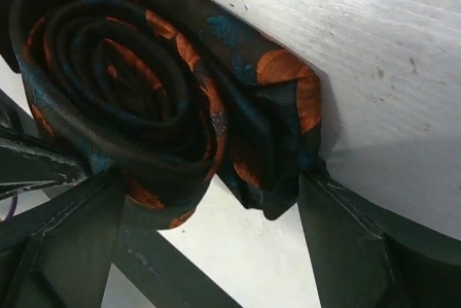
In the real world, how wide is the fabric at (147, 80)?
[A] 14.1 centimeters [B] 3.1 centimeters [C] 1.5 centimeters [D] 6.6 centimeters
D

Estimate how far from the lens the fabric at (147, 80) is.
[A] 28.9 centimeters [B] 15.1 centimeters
B

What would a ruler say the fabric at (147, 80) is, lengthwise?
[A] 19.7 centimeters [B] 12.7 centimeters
B

